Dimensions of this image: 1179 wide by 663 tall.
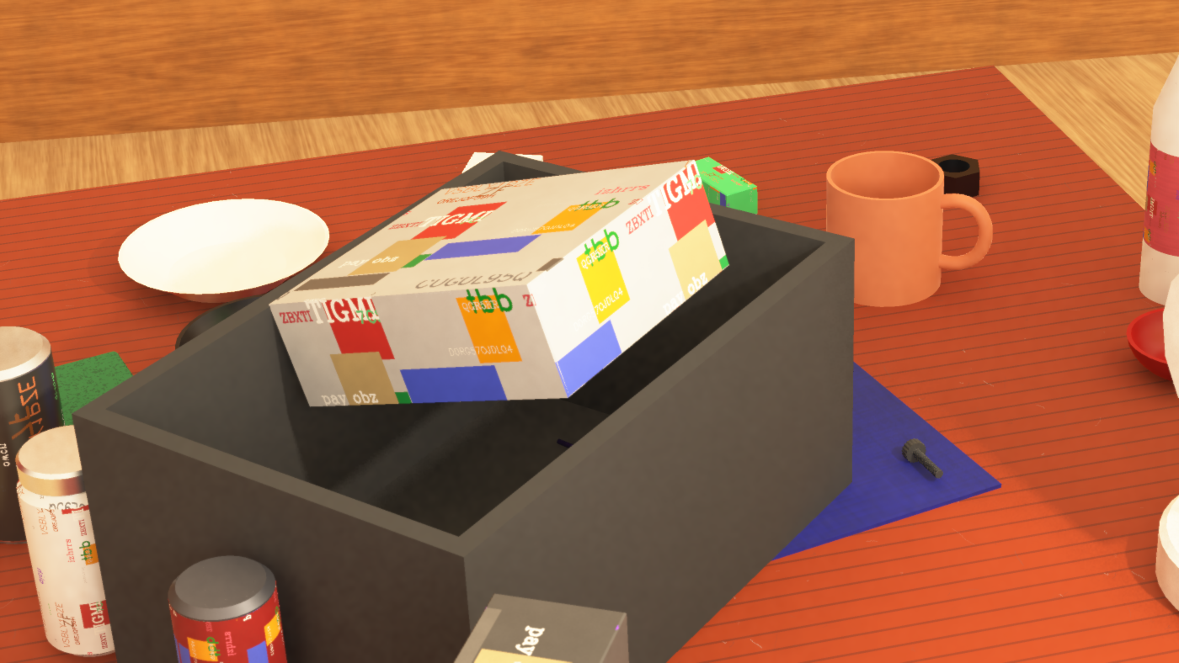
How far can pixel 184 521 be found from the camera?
117.7cm

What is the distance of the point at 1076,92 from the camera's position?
3.82 m

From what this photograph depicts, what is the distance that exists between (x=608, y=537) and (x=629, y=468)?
0.04 meters

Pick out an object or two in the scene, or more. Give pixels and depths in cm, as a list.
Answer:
- bolt [918, 453]: 141.9 cm
- box [503, 289]: 117.5 cm

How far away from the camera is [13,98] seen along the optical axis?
12.506 feet

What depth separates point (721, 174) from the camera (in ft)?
5.69

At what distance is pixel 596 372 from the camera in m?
1.20

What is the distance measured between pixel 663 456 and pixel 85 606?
0.34m

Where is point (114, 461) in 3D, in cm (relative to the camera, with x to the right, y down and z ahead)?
(-25.0, 6.8, 119.1)

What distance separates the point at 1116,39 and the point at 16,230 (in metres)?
2.58

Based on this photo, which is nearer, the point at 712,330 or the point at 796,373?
the point at 796,373

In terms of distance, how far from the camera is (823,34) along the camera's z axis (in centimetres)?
388.4

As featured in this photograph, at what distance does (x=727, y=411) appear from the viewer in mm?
1248

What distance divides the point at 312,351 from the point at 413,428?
166mm

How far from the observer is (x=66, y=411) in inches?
57.90

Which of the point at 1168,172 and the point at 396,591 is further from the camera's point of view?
the point at 1168,172

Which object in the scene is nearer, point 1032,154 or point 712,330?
point 712,330

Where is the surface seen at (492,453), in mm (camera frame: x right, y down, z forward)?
(-62, 79, 1455)
